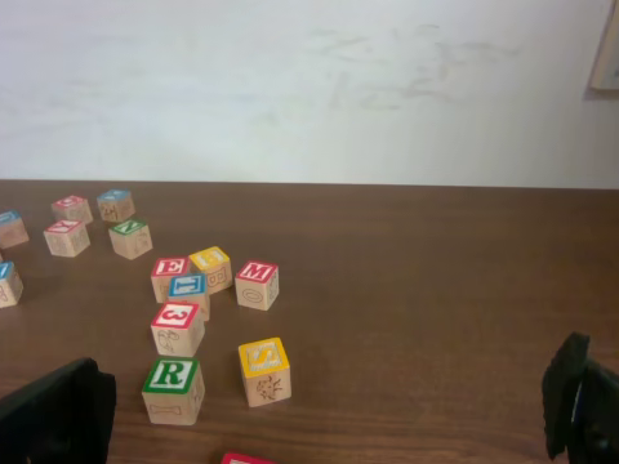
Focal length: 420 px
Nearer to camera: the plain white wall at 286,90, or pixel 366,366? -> pixel 366,366
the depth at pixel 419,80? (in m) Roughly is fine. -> about 0.55m
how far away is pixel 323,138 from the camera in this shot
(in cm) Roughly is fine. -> about 59cm
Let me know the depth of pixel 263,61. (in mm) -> about 547mm
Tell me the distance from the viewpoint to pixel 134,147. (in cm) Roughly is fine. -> about 62cm
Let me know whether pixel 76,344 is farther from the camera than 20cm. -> yes
